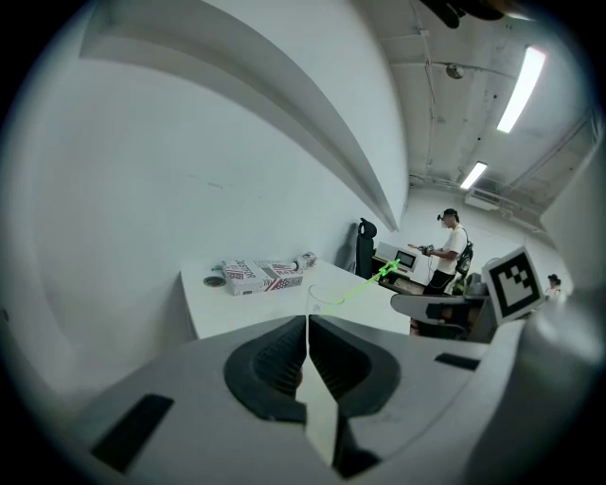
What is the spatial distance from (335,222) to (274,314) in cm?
85.1

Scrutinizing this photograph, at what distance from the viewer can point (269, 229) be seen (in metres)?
0.61

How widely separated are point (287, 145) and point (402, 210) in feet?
14.91

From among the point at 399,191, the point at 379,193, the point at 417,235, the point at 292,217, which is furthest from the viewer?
the point at 417,235

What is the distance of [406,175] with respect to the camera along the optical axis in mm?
2877

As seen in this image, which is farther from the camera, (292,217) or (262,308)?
(292,217)

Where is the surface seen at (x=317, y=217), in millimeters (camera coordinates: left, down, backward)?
(-75, -156, -855)

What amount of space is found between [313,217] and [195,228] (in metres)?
0.60

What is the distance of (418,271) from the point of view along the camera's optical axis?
11.787 ft

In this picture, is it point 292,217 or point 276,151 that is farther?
point 292,217

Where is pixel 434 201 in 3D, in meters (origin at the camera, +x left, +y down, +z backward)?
(-4.097, -1.330, -3.535)

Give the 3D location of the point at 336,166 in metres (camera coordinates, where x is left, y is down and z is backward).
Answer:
(-0.206, -0.506, -0.862)

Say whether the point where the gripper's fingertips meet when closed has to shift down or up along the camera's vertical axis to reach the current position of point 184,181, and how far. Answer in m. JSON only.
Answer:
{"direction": "up", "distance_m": 0.230}

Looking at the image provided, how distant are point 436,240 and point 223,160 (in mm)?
5245

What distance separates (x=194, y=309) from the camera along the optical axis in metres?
0.26

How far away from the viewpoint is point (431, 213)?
3589 mm

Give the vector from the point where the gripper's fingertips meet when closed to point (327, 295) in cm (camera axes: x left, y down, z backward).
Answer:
(-5.2, 9.1, -26.9)

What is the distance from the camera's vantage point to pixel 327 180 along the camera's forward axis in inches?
32.59

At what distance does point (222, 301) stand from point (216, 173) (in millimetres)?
378

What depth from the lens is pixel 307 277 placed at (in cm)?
62.8

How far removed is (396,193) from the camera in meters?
2.04

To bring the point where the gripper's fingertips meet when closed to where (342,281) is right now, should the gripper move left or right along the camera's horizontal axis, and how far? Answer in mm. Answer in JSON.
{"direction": "right", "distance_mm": 174}

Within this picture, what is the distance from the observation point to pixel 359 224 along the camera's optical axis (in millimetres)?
1325

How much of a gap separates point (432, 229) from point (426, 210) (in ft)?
2.09

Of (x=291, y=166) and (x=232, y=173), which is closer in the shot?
(x=232, y=173)

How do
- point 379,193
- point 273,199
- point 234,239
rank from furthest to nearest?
point 379,193 > point 273,199 > point 234,239

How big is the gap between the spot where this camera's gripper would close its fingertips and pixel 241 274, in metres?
0.37
